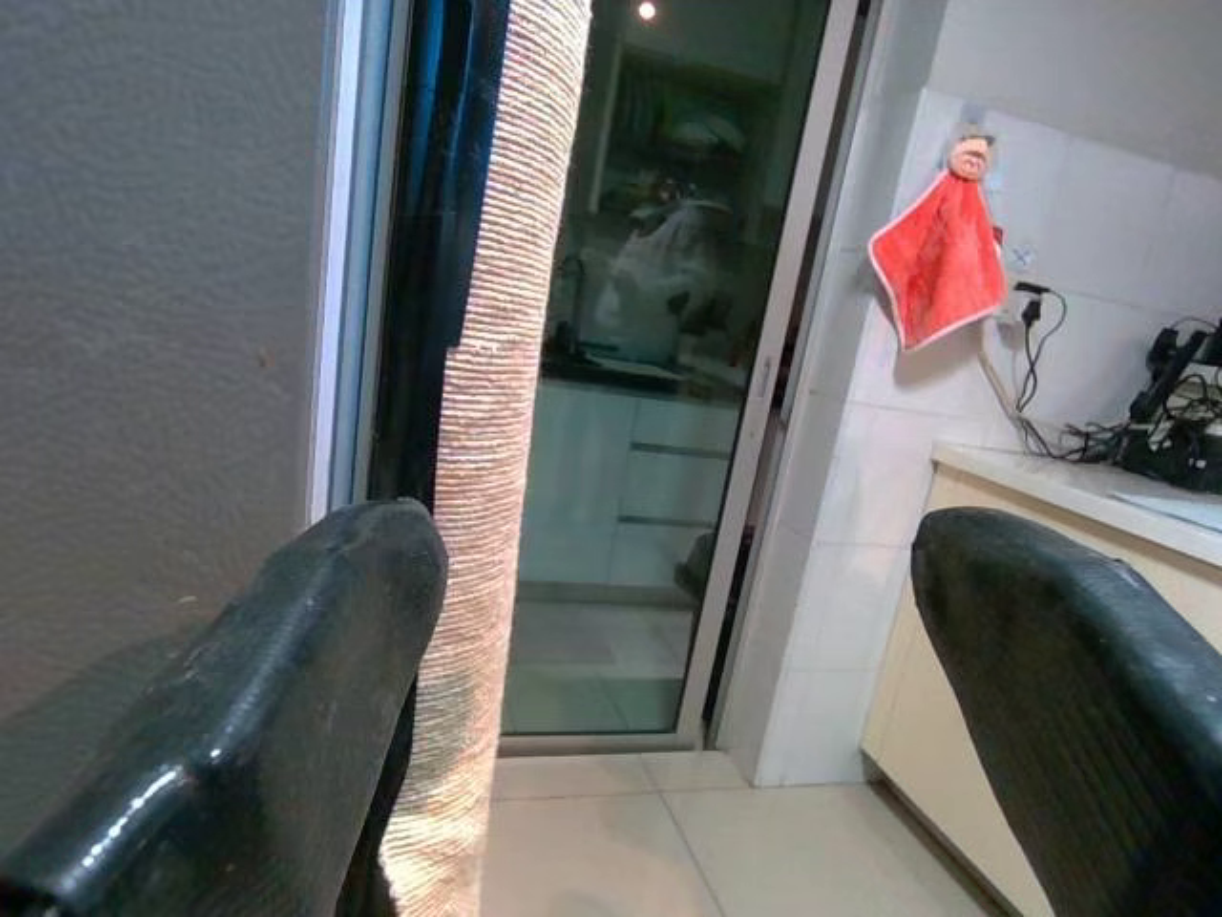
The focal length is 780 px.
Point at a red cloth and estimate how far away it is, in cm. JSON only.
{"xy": [936, 256], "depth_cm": 117.4}
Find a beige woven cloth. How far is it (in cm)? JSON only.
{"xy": [440, 822], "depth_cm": 16.4}
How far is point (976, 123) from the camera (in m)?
1.16
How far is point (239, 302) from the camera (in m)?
0.13
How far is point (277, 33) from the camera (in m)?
0.12
